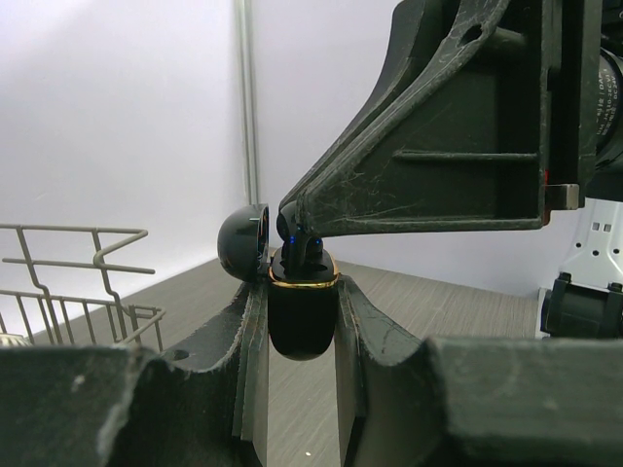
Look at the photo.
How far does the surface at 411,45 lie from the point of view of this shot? 0.146 metres or so.
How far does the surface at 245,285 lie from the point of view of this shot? 0.128 metres or so.
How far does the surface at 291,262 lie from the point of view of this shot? 0.121 metres or so.
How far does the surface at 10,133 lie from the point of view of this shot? 0.583 metres or so.
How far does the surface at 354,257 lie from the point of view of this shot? 0.934 metres or so.
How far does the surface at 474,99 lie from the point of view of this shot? 0.125 metres or so.
